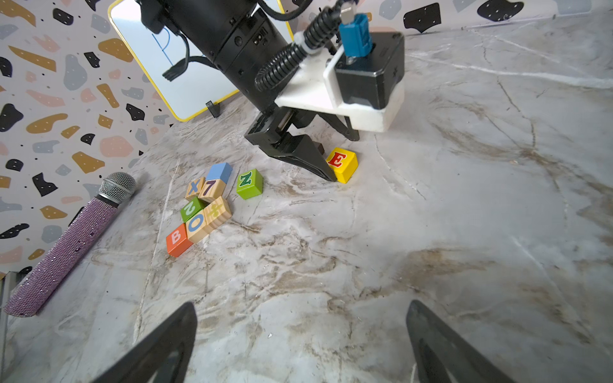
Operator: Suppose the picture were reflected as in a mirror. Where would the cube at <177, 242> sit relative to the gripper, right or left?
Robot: right
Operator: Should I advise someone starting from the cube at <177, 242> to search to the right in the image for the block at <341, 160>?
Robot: yes
